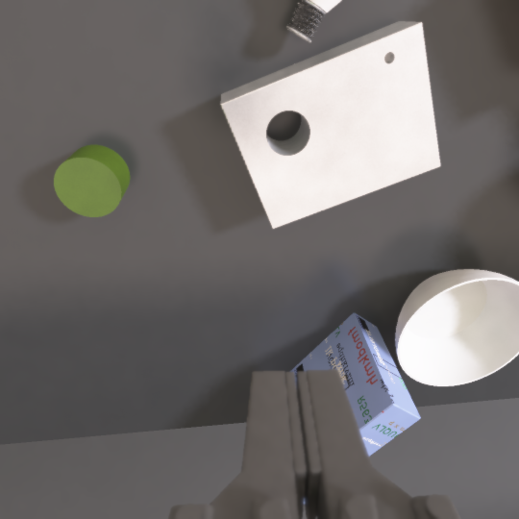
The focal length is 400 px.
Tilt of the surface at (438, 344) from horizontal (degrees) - 53 degrees
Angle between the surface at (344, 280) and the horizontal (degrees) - 0 degrees
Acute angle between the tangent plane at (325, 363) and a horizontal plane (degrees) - 90 degrees
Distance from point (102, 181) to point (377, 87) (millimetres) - 176 millimetres
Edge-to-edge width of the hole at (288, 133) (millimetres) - 27 millimetres
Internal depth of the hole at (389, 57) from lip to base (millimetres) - 6 millimetres
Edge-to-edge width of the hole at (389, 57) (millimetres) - 6 millimetres
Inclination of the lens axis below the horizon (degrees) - 58 degrees
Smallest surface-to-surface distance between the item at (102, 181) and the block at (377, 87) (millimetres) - 78 millimetres
